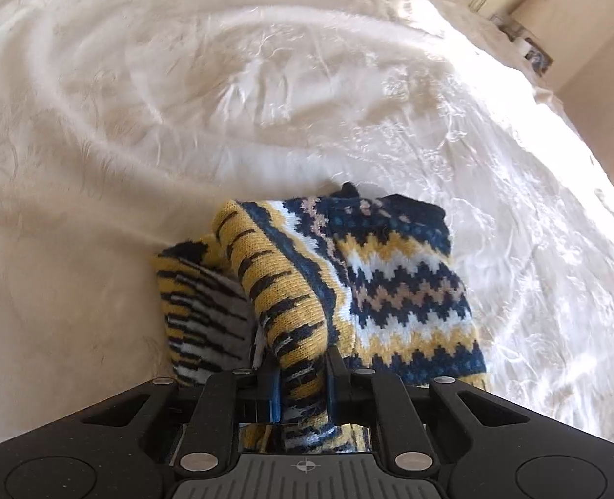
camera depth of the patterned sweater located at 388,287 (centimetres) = 23.2
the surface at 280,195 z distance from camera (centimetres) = 26.7
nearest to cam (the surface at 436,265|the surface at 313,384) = surface at 313,384
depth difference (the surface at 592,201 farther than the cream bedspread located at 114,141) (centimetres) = 42.5
